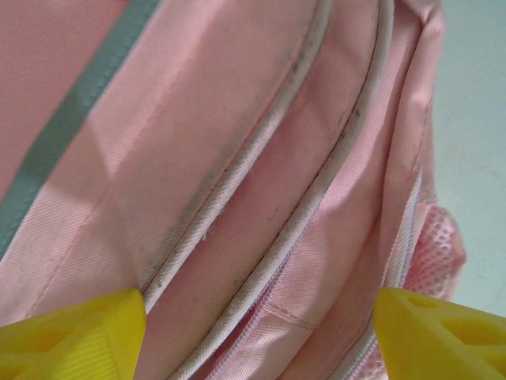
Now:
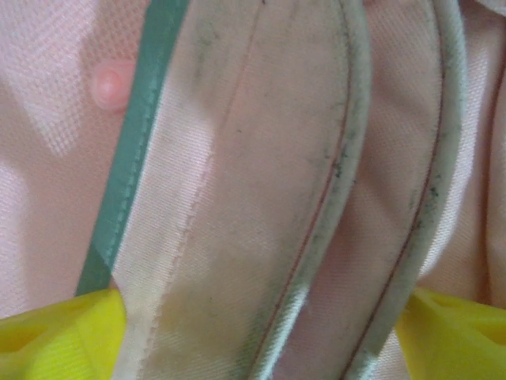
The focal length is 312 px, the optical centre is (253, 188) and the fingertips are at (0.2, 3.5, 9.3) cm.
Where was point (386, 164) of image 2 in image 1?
[326, 89]
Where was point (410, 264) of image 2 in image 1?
[333, 163]
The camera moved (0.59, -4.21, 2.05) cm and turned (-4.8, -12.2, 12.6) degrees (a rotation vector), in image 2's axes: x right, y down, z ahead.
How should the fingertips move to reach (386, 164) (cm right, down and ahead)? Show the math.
In image 1: (326, 89)
Lens distortion: small
Corrected for the turn = (326, 89) rotated by (4.8, 12.2, -12.6) degrees = (374, 28)
Parallax in y = 28 - 164 = -136 px
Pixels from centre = 28 - 188 = -160 px
Depth = (focal length * move down - pixels from centre * move ahead) / parallax = (312 * (-4.21) - (-160) * 2.05) / (-136) = (-1313.52 - (-328)) / (-136) = -985.52 / (-136) = 7.2 cm
Right of the camera = (x - centre x) * depth / focal length = (386 - 253) * 7.2 / 312 = 3.1 cm
Down from the camera = (y - centre y) * depth / focal length = (164 - 188) * 7.2 / 312 = -0.6 cm
Offset = (right, down, depth) - fingertips = (3.1, -0.6, 7.2) - (0.2, 3.5, 9.3) = (2.9, -4.1, -2.1) cm
Is that point where the fingertips would close? no
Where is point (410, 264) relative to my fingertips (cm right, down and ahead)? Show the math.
In image 1: (333, 163)
Lens distortion: small
Corrected for the turn = (333, 163) rotated by (4.8, 12.2, -12.6) degrees = (399, 107)
Parallax in y = 107 - 264 = -157 px
Pixels from centre = 107 - 188 = -81 px
Depth = (focal length * move down - pixels from centre * move ahead) / parallax = (312 * (-4.21) - (-81) * 2.05) / (-157) = (-1313.52 - (-166.05)) / (-157) = -1147.47 / (-157) = 7.3 cm
Right of the camera = (x - centre x) * depth / focal length = (410 - 253) * 7.3 / 312 = 3.7 cm
Down from the camera = (y - centre y) * depth / focal length = (264 - 188) * 7.3 / 312 = 1.8 cm
Offset = (right, down, depth) - fingertips = (3.7, 1.8, 7.3) - (0.2, 3.5, 9.3) = (3.5, -1.7, -2.0) cm
Is that point where the fingertips would close? no
